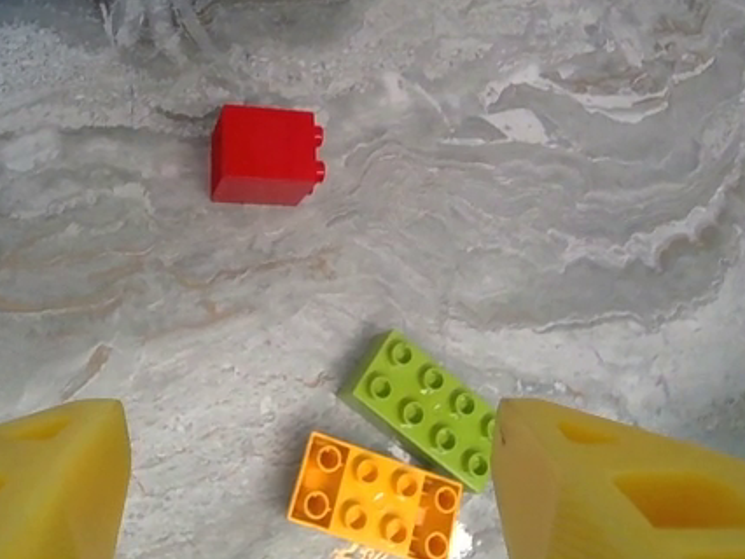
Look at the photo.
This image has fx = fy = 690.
To pick up the red cube at pixel <266, 161>, how wide is it across?
[A] 91 millimetres [B] 43 millimetres [C] 191 millimetres
B
What's the camera depth reading for the lime green plastic brick at pixel <403, 392>?
[A] 149 millimetres [B] 267 millimetres [C] 479 millimetres
B
